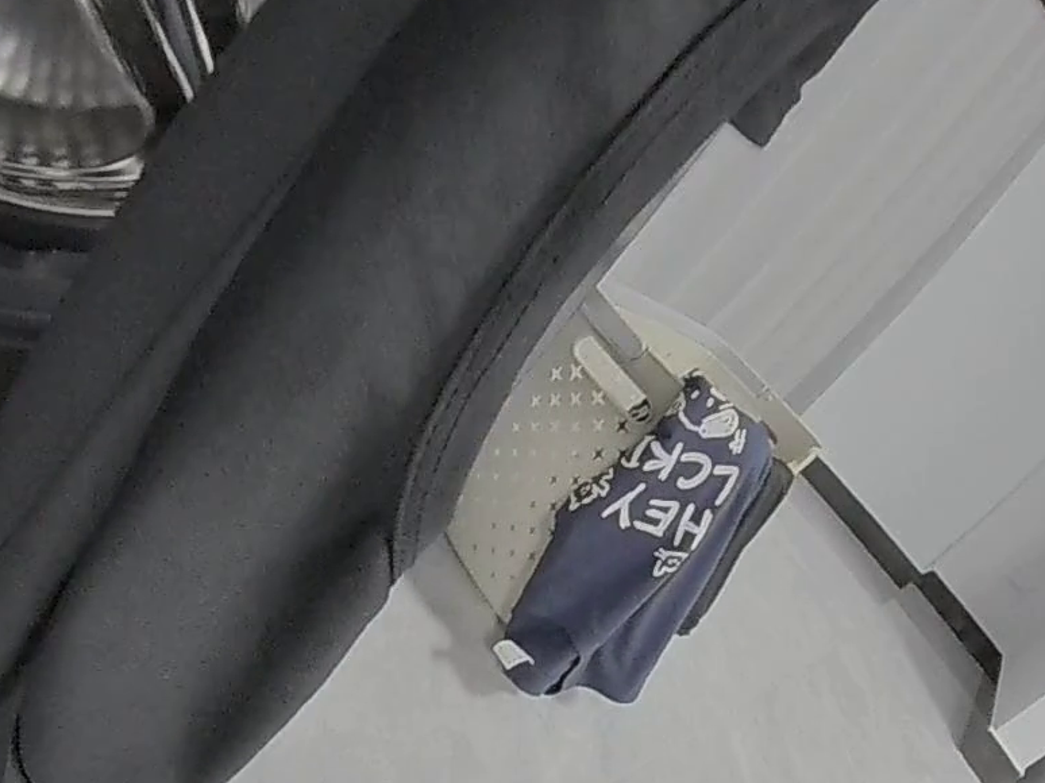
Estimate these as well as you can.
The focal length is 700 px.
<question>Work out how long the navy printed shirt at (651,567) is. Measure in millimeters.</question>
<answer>329</answer>
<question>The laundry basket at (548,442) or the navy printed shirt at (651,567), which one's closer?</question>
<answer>navy printed shirt</answer>
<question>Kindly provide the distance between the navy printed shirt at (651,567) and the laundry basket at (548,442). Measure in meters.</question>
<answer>0.179</answer>
